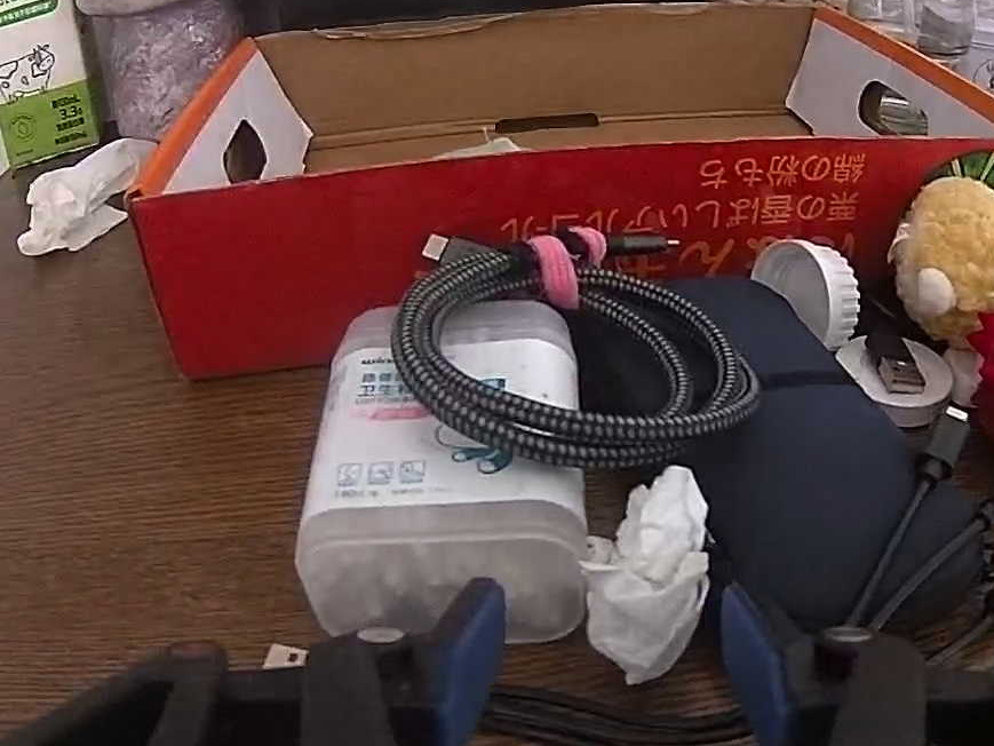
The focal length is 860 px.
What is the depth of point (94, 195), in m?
0.384
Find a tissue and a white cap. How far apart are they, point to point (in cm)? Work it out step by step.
Tissue: at (644, 579), depth ≈ 16.3 cm
White cap: at (809, 275), depth ≈ 26.8 cm
Gap in the image plane ≈ 9.3 cm
Depth gap = 26.8 - 16.3 = 10.5 cm
Distance = √(gap in the image plane² + depth gap²) = √(9.3² + 10.5²) = 14.0 cm
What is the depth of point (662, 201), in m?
0.270
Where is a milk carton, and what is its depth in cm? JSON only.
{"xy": [22, 0], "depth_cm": 41.9}
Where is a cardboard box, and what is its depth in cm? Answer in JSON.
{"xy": [288, 207], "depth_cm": 24.2}
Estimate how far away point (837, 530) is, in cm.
18.4
